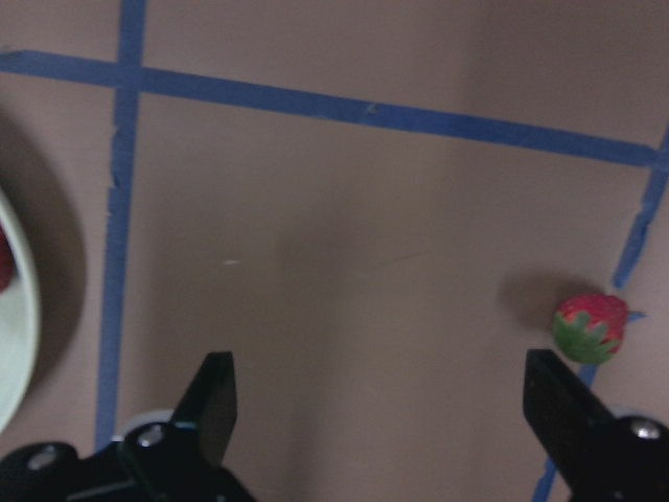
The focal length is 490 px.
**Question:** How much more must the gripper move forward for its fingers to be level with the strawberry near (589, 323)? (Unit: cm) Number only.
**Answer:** 6.0

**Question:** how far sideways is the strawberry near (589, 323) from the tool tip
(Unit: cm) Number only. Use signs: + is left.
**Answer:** -9.7

